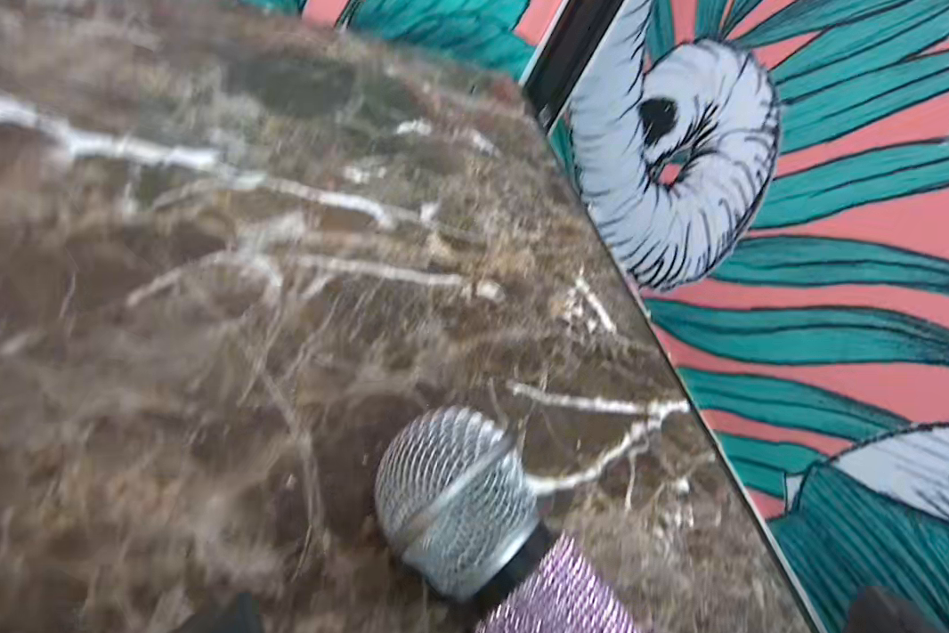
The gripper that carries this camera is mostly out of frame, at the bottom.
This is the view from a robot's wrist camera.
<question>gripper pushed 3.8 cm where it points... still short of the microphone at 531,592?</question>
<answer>Yes.</answer>
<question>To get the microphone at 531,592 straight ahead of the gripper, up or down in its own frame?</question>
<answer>Down.</answer>
